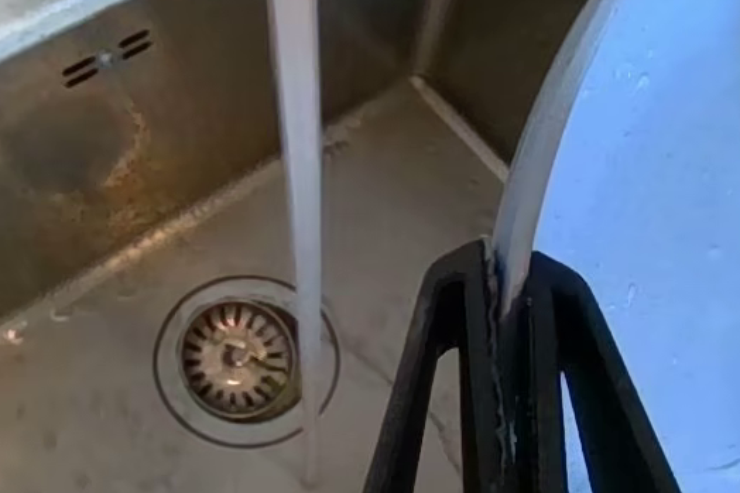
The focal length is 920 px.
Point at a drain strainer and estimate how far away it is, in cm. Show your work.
Pixel: (229, 360)
Edge pixels: (227, 278), (227, 445)
Apparent size = 445 - 278 = 167 px
Physical size: about 11.3 cm
Distance = focal length * physical size / apparent size = 920 * 11.3 / 167 = 62.3 cm
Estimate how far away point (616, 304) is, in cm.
15.8
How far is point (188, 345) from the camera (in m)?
0.597
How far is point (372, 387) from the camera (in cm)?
60.7
